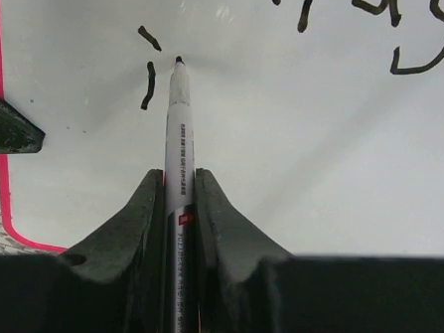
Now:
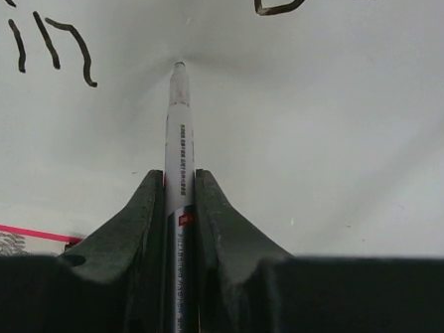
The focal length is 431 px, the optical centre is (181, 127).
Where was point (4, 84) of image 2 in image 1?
[118, 119]
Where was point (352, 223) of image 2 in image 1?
[409, 248]
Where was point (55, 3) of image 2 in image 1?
[201, 50]
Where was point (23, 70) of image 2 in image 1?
[145, 107]
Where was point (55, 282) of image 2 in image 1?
on the gripper
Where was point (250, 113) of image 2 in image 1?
[352, 155]
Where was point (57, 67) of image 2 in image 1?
hidden
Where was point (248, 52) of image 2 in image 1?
[370, 103]
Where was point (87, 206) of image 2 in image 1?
hidden
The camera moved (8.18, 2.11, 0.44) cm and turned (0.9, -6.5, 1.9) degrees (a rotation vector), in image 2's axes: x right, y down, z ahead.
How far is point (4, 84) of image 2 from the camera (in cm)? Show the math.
Same point in image 1: (118, 119)
Lens distortion: small
Without the rotation = (118, 119) rotated by (-0.9, 6.5, -1.9) degrees = (167, 127)
Shift in x = 167 - 4 = 163 px
Pixels from centre = 167 - 181 = -14 px
Depth = (focal length × move right - pixels from centre × move ahead) / shift = (431 × 8.18 - (-14) × 0.44) / 163 = (3525.58 - (-6.16)) / 163 = 3531.74 / 163 = 21.7 cm
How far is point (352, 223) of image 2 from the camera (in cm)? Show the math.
Same point in image 1: (409, 248)
Lens distortion: small
Without the rotation = (409, 248) rotated by (-0.9, 6.5, -1.9) degrees = (482, 255)
Shift in x = 482 - 352 = 130 px
Pixels from centre = 482 - 181 = 301 px
Depth = (focal length × move right - pixels from centre × move ahead) / shift = (431 × 8.18 - 301 × 0.44) / 130 = (3525.58 - 132.44) / 130 = 3393.14 / 130 = 26.1 cm
